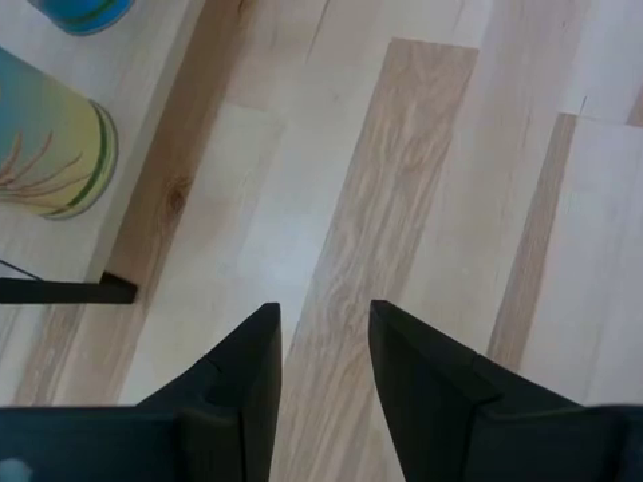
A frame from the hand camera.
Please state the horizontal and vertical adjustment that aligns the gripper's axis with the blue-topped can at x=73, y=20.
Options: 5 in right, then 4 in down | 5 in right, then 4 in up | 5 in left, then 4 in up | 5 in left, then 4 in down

5 in left, then 4 in up

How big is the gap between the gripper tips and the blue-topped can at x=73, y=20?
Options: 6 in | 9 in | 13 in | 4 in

9 in

